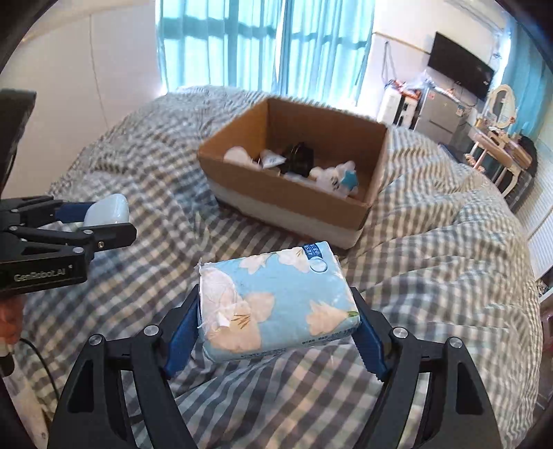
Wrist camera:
nearest to cam (the spot at pixel 317,92|the spot at pixel 361,301):
The spot at pixel 361,301
farther from viewpoint the spot at pixel 359,339 vs the spot at pixel 227,206:
The spot at pixel 227,206
distance between the spot at pixel 227,206 and the spot at pixel 428,139:
588 mm
